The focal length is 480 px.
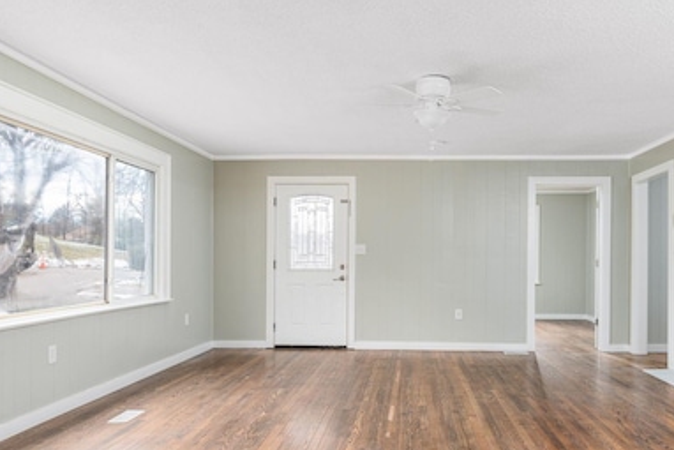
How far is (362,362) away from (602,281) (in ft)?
10.2

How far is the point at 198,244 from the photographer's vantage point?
5869mm

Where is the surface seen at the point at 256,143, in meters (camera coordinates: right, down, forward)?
(-0.85, -0.89, 5.53)

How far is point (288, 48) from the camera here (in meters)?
2.97

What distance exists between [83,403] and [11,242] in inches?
51.3

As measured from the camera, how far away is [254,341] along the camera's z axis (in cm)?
609

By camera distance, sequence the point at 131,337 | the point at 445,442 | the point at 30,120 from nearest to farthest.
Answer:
the point at 445,442, the point at 30,120, the point at 131,337

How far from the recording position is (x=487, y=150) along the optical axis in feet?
17.9

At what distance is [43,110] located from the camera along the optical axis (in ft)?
11.5

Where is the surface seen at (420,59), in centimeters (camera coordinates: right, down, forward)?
(54, -103, 301)

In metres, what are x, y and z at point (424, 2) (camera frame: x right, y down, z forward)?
(0.44, -1.07, 2.34)

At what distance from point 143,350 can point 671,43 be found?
4.77 meters

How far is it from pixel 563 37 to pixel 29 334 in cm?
375

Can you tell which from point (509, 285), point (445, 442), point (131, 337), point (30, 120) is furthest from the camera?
point (509, 285)

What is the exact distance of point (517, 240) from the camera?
18.6 feet

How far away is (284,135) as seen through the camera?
509 cm

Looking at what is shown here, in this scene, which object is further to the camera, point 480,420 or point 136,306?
point 136,306

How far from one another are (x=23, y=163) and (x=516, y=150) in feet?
15.1

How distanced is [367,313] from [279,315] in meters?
1.10

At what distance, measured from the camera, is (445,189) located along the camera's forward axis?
585 centimetres

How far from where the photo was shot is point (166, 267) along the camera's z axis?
5109 millimetres

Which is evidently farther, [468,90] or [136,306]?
[136,306]

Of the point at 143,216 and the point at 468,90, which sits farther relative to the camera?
the point at 143,216
